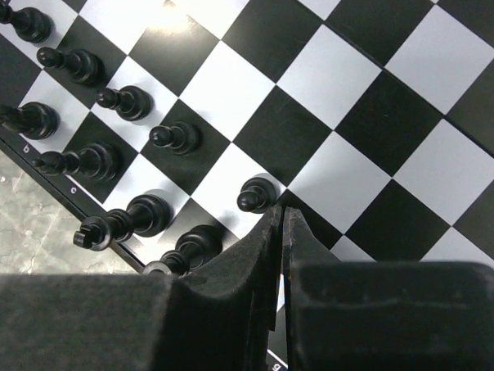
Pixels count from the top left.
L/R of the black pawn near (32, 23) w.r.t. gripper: left
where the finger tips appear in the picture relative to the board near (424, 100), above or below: below
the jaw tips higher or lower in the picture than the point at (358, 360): higher
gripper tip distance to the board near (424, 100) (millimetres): 75
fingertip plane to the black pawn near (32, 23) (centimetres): 7.2
